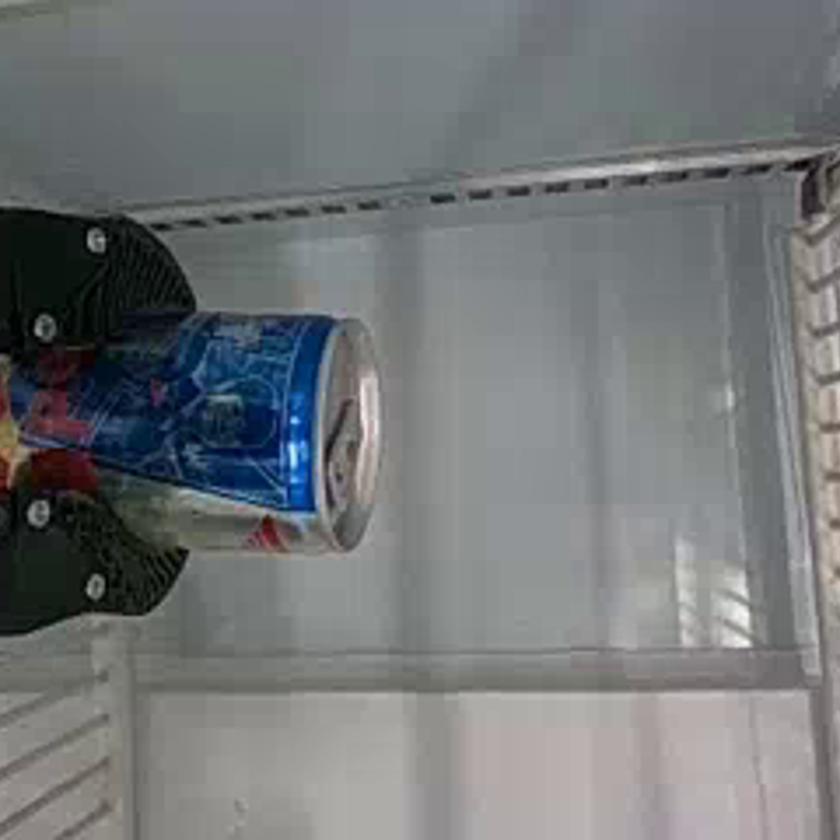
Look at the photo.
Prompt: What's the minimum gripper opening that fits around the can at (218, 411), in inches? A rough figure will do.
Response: Somewhere near 2 inches.

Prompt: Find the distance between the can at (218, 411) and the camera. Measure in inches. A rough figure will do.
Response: About 6 inches.

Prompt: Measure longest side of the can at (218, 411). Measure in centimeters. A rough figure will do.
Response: It's 8 centimeters long.

